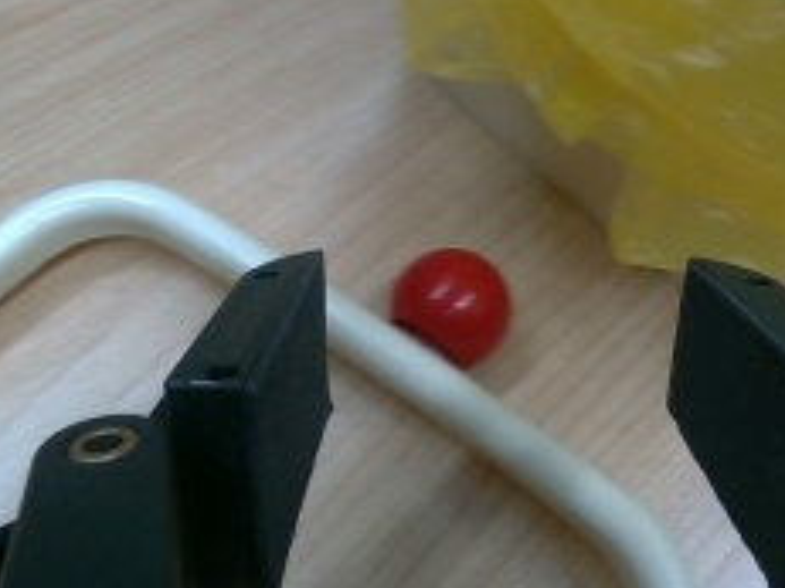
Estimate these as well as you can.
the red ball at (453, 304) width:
2.3 centimetres.
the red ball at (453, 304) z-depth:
14.3 centimetres.
